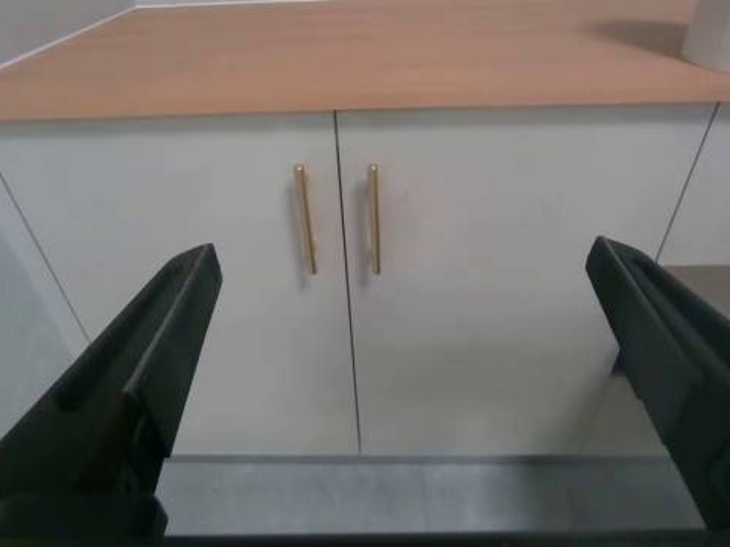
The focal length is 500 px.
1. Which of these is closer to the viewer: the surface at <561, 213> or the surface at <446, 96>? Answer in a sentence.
It's the surface at <446, 96>.
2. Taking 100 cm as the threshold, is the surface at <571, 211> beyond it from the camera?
nope
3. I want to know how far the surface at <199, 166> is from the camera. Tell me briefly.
Looks like 55.7 cm.
